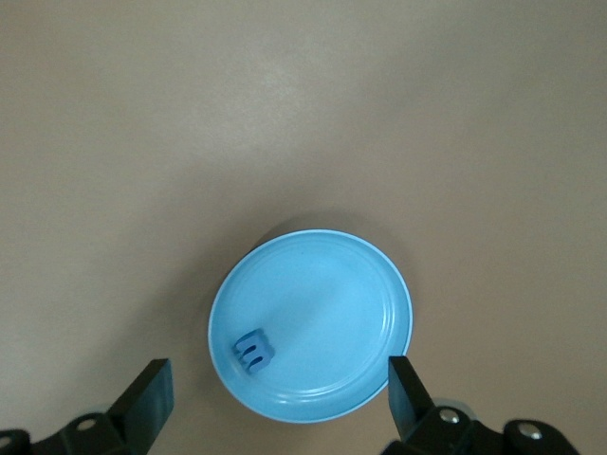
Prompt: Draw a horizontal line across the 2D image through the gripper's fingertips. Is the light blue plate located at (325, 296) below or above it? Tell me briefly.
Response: In the 2D image, the light blue plate located at (325, 296) is above the gripper's fingertips.

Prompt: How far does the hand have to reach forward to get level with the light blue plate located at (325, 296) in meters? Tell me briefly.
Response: The light blue plate: 0.201 m.

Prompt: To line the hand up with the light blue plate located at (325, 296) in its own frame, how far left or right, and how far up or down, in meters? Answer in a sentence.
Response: It's 0.033 m to the right and 0.031 m down in the gripper's frame.

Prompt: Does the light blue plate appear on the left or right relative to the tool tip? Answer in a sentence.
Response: I'm going with right.

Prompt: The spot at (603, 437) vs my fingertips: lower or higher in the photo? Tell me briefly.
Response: The spot at (603, 437) is lower in the photo.

